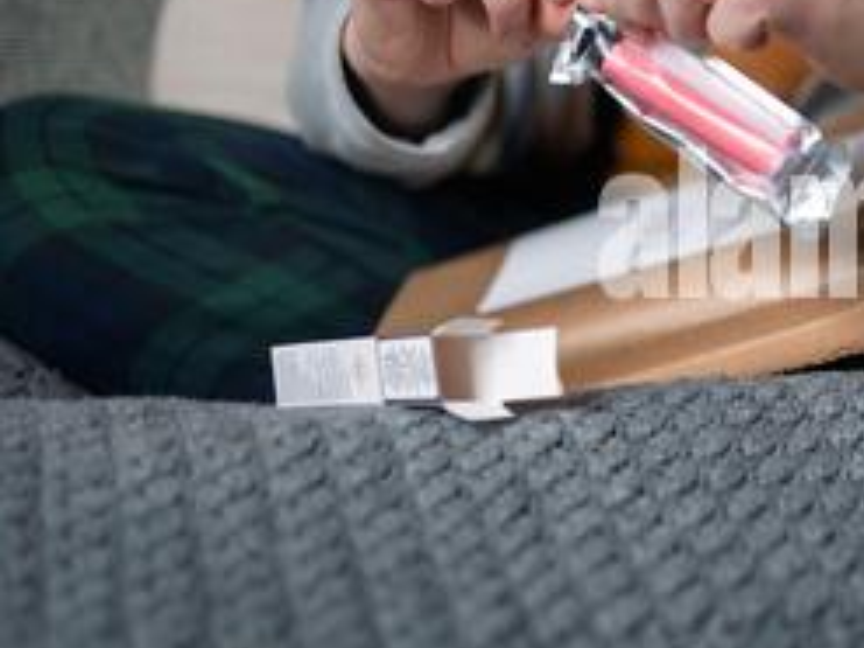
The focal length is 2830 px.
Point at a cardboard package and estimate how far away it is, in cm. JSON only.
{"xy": [764, 302], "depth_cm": 102.9}
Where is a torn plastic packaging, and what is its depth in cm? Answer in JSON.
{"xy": [711, 117], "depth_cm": 97.8}
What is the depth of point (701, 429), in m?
0.931
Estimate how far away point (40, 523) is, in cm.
87.3
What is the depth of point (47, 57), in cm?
164.5
